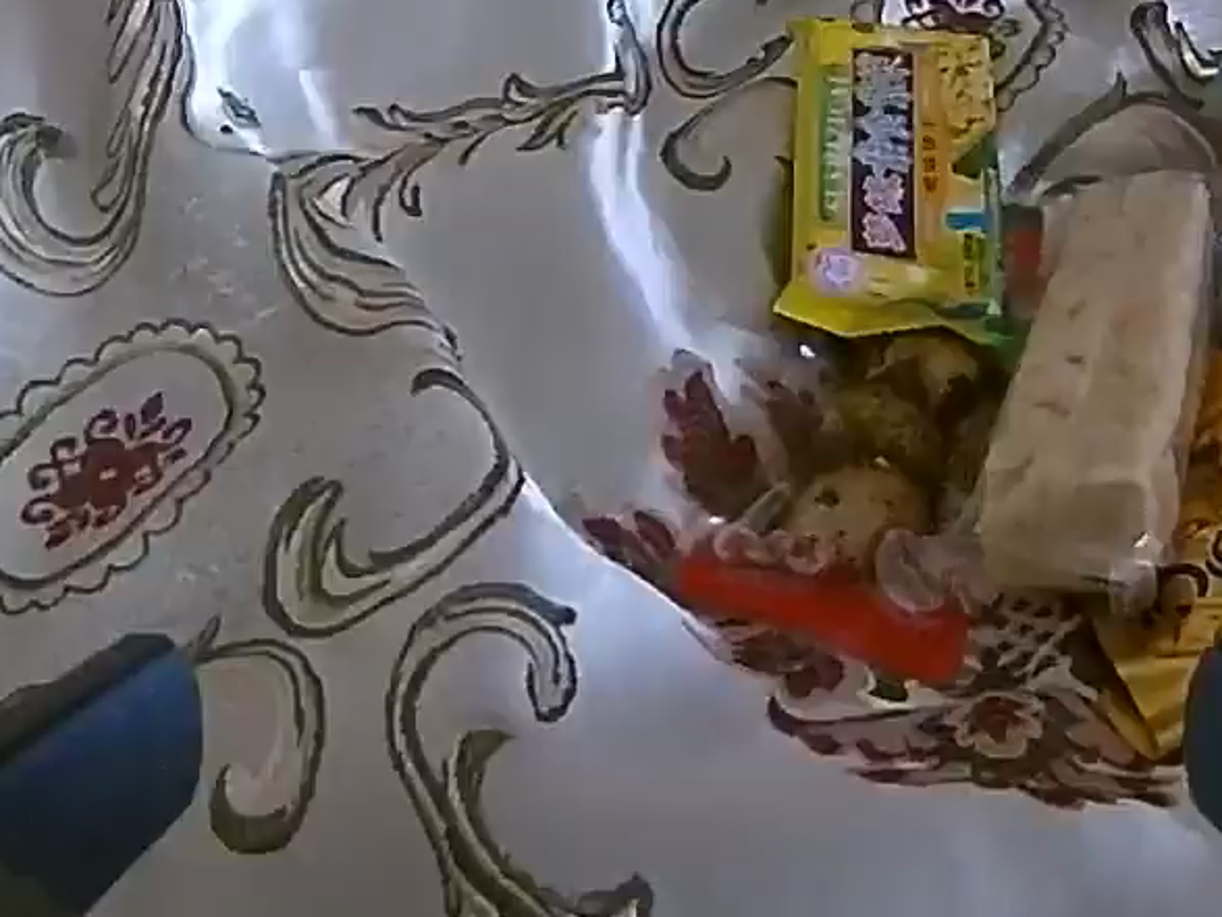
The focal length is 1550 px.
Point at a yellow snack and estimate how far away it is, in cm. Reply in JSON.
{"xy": [894, 105], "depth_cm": 39.6}
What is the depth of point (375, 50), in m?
0.403
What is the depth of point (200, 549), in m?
0.272
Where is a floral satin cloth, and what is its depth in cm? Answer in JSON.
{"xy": [111, 86], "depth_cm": 35.8}
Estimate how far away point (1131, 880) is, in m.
0.221
